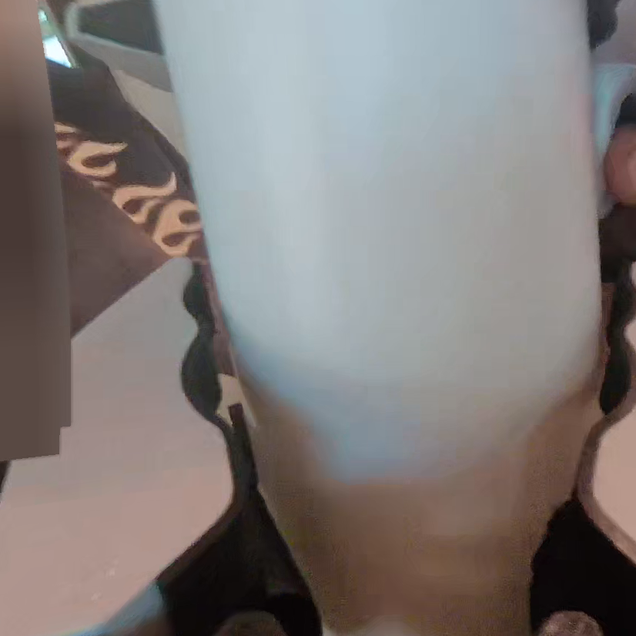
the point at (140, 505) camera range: 7.7 centimeters
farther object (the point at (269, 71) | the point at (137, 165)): the point at (137, 165)
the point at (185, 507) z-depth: 7.6 centimeters
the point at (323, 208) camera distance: 8.6 centimeters
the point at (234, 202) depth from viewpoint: 9.4 centimeters
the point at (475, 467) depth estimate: 9.7 centimeters
